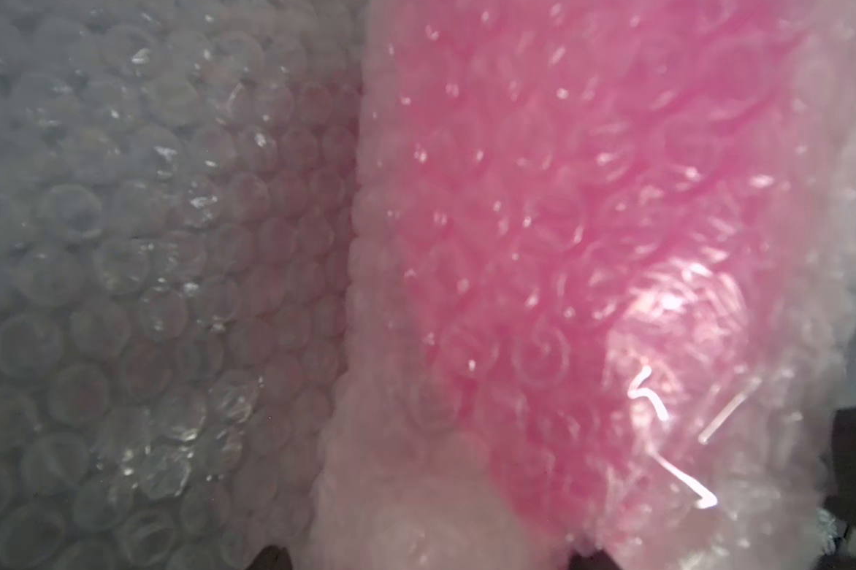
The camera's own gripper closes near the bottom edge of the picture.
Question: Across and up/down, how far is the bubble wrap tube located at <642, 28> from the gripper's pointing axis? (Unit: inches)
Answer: It's 1.2 inches to the right and 3.4 inches up in the gripper's frame.

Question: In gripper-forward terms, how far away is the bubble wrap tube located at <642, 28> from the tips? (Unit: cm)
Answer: 1.4 centimetres ahead.

